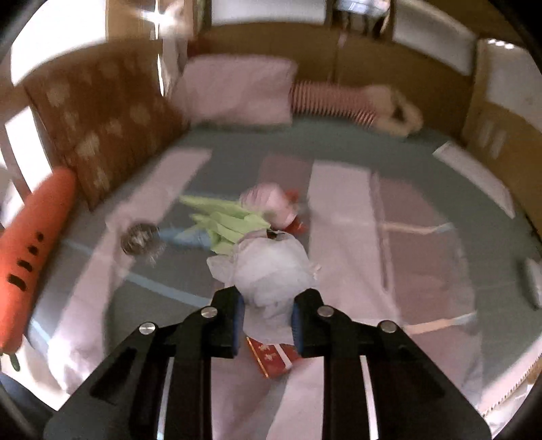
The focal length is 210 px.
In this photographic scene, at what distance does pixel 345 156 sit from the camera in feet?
1.80

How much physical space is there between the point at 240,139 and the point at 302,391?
628 millimetres

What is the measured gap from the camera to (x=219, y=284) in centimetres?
27.5

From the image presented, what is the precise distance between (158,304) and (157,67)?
0.99 metres

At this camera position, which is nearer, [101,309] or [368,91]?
[101,309]

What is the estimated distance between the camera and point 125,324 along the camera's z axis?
215 millimetres

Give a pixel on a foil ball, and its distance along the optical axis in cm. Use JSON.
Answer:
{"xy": [140, 238], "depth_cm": 32.5}

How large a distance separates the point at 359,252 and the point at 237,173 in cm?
31.1

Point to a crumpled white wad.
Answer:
(271,267)

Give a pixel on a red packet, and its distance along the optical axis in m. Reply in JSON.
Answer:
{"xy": [271, 355], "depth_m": 0.188}

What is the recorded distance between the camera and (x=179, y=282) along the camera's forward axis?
273 millimetres

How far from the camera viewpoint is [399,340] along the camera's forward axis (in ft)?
0.18

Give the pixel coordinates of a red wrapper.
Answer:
(298, 223)

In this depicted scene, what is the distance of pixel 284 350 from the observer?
0.628 feet

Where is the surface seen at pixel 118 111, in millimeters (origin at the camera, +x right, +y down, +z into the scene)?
(-406, -296, 398)

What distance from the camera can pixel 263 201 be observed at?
28.2 cm

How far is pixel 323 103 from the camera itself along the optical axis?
77.7 cm

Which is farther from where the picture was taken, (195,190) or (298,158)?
(298,158)

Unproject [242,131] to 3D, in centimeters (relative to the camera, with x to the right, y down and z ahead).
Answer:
(-8.7, -29.9, 65.4)

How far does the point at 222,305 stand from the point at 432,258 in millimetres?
387

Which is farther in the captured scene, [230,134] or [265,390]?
[230,134]
